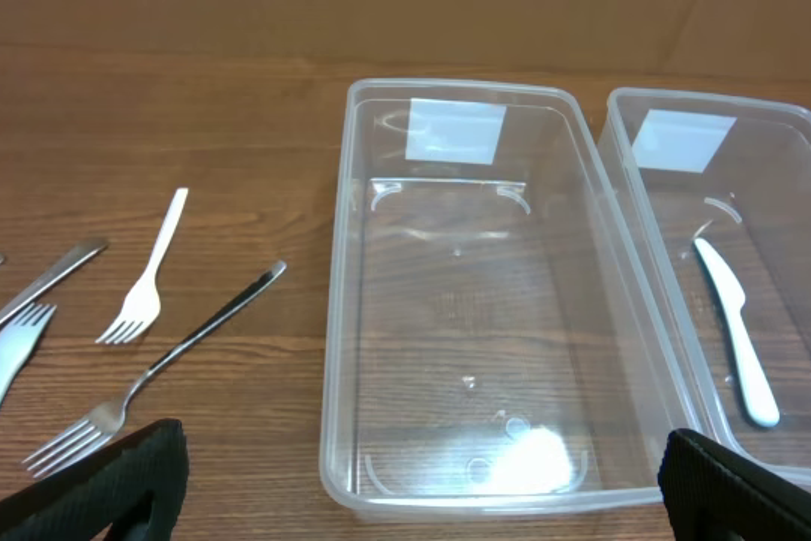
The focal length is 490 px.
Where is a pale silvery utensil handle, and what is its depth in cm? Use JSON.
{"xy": [753, 382], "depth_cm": 35.7}
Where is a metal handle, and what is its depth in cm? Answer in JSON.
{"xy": [89, 247], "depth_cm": 38.5}
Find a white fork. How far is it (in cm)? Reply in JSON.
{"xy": [140, 313], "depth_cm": 35.4}
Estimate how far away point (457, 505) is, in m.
0.211
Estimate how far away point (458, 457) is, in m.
0.314
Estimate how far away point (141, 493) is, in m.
0.080
